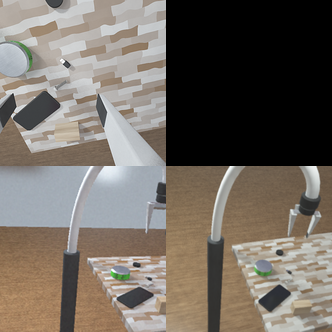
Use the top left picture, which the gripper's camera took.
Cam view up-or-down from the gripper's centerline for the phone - Down
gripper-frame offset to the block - Right: 0.7 centimeters, down: 22.1 centimeters, forward: 15.4 centimeters
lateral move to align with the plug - Right: 0.5 centimeters
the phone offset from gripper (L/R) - Left: 8.4 centimeters
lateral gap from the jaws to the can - Left: 11.6 centimeters
